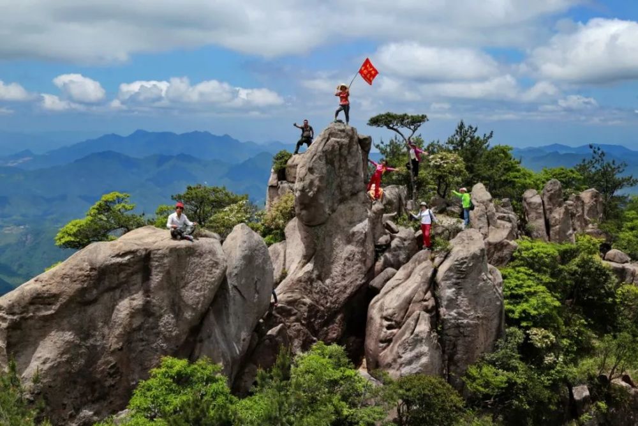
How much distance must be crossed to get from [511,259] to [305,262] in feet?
49.1

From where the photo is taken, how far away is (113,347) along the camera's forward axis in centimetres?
1920

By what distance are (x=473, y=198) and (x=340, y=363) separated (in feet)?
73.3

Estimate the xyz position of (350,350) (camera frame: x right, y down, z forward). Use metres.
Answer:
(1.84, 8.00, 28.47)

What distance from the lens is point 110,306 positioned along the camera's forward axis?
19.4 metres

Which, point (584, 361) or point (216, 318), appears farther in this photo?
point (584, 361)

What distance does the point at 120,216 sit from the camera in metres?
45.7

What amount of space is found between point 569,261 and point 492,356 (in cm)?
1282

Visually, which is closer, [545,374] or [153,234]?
[153,234]

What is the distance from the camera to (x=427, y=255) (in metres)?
28.0

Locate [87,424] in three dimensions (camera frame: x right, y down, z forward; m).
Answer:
(-8.95, 8.17, 18.89)

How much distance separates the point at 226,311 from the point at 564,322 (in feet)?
71.1

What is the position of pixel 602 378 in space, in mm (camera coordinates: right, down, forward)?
(16870, 9830, 29031)

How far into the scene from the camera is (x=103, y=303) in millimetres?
19219

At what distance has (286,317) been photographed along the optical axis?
88.1ft

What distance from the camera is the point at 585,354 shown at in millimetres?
30844

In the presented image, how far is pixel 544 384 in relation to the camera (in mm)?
26125

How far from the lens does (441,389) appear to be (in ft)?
72.2

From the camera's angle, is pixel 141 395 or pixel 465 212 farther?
pixel 465 212

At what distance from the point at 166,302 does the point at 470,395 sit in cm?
1677

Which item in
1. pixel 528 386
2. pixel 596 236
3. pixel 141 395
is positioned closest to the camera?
pixel 141 395

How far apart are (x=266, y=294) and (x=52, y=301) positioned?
9342mm

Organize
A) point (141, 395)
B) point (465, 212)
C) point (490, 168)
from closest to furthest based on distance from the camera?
point (141, 395) < point (465, 212) < point (490, 168)
